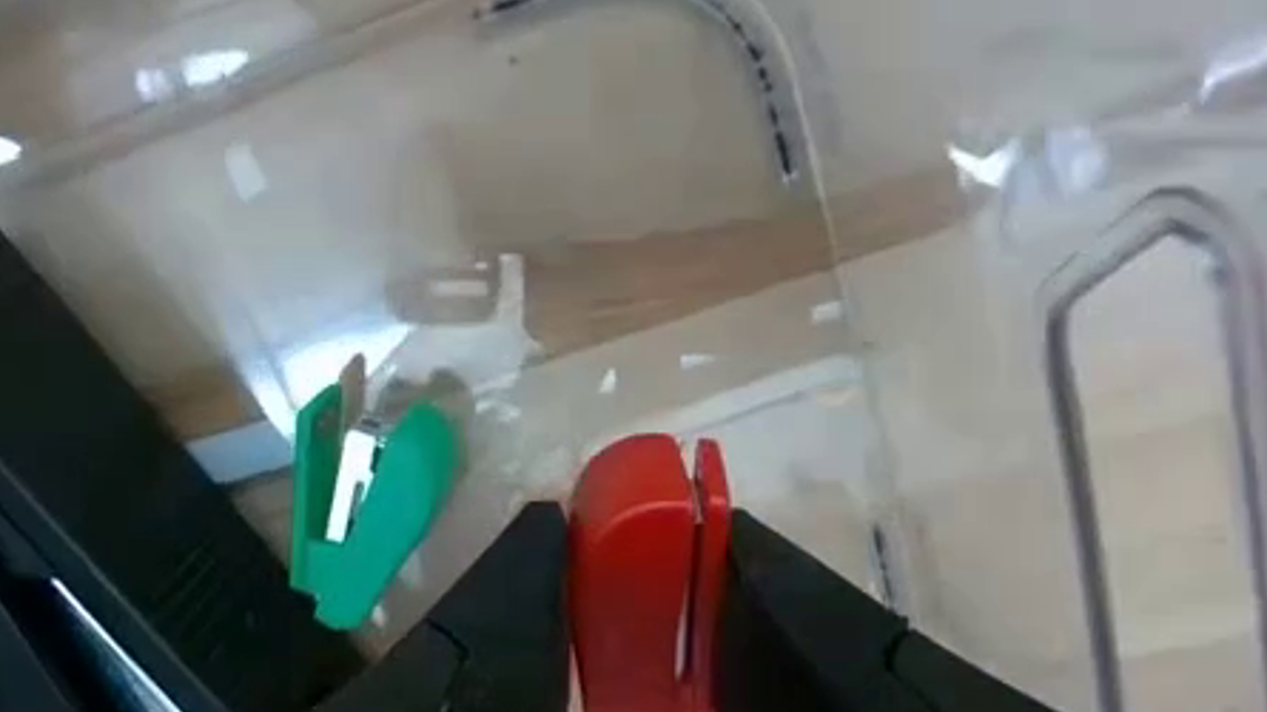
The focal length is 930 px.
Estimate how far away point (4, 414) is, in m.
0.142
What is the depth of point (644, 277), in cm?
15.3
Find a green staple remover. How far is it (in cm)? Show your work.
Pixel: (365, 494)
Edges: (290, 583), (407, 404)
Apparent size = √((407 - 290)² + (583 - 404)²) = 214 px
Physical size ≈ 3.7 cm
Distance = focal length × physical size / apparent size = 930 × 3.7 / 214 = 16.1 cm
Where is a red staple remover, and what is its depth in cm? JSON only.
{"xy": [636, 613], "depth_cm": 9.6}
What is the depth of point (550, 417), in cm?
16.4
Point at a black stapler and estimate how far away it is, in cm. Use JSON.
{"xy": [32, 496], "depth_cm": 14.1}
